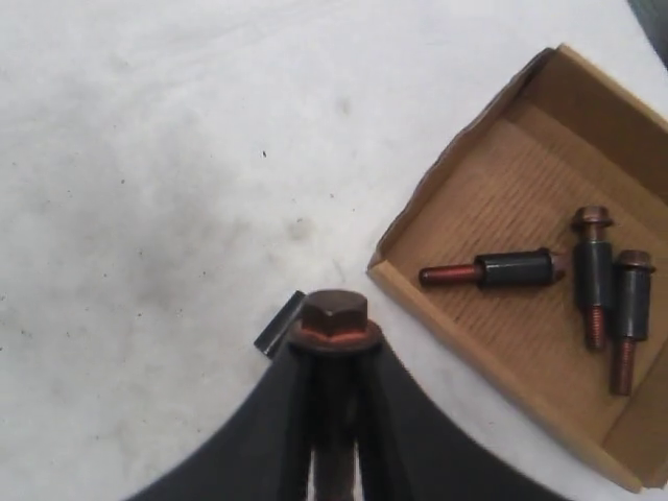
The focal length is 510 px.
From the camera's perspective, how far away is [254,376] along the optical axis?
10.04 inches

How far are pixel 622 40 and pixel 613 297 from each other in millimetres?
165

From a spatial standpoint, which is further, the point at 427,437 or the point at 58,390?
the point at 58,390

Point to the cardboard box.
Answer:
(458,172)

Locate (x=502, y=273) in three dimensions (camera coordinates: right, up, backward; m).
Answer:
(0.085, -0.024, -0.262)

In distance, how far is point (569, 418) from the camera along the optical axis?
26.5 cm

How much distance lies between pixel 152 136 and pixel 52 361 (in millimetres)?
122

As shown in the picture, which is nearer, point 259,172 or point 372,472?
point 372,472

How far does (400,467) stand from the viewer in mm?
67

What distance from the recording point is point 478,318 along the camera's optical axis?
0.272m

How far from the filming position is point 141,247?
0.862 ft

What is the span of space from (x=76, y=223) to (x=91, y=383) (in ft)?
0.260

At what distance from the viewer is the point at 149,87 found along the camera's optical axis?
28.1 centimetres

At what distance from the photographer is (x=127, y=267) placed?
0.260 m

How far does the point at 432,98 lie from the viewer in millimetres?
298

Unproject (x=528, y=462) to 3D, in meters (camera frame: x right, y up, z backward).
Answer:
(0.098, -0.119, -0.260)

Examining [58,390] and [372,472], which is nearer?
[372,472]

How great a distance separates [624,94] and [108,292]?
0.283 metres
